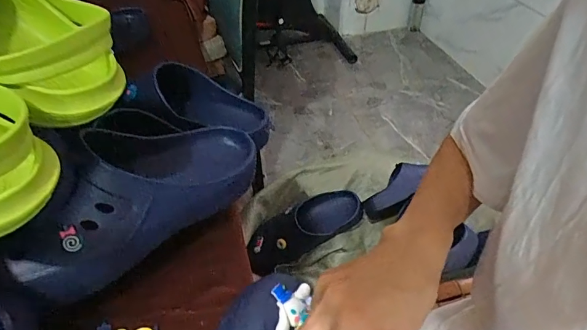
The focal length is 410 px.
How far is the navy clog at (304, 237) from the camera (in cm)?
99.8
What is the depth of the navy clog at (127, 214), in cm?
40.3
